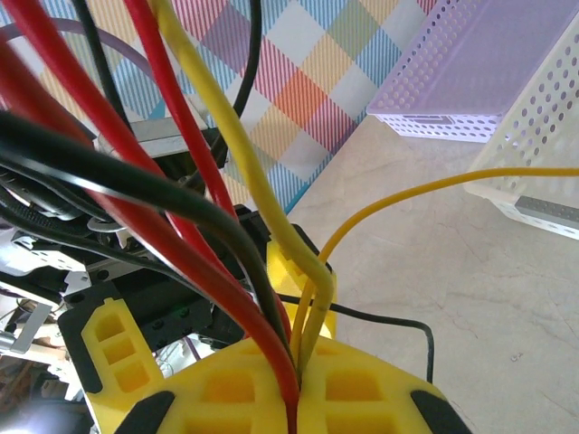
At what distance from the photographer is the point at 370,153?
0.659 metres

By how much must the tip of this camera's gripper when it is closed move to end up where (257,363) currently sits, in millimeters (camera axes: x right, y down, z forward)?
(-7, -5, -19)

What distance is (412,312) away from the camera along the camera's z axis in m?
0.423

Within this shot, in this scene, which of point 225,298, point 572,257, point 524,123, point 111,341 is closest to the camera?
point 225,298

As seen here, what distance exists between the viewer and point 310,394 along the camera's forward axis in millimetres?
63

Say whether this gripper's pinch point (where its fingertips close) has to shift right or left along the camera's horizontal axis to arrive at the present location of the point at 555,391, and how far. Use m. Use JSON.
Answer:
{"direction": "right", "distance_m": 0.218}

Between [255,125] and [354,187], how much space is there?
0.813ft

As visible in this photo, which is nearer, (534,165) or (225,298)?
(225,298)

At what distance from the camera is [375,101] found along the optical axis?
0.577 meters

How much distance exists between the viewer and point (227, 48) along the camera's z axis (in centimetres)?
66.2

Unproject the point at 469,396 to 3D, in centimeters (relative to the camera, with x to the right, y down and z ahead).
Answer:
(17.3, 16.7, 33.0)

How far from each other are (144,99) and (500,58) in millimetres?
595

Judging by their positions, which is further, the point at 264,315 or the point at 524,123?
the point at 524,123

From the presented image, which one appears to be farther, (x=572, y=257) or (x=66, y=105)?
(x=66, y=105)

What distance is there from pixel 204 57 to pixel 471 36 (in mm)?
470

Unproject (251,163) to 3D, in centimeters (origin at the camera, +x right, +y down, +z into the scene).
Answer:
(-0.6, -1.0, 6.2)

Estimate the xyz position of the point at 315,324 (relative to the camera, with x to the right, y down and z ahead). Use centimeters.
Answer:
(0.6, 2.1, 7.1)

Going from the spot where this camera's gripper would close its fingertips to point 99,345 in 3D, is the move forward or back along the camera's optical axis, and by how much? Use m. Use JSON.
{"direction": "forward", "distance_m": 0.048}

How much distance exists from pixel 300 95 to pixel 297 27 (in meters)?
0.126

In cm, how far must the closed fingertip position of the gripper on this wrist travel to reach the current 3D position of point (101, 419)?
8.5

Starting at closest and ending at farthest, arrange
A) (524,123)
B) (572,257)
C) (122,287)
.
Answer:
(122,287)
(572,257)
(524,123)

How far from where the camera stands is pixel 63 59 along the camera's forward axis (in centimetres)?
5.0

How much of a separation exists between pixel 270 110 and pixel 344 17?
0.232 metres

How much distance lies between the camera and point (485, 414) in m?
0.314

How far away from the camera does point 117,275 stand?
0.612ft

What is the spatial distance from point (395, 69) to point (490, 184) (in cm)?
30.5

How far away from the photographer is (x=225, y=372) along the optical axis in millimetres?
72
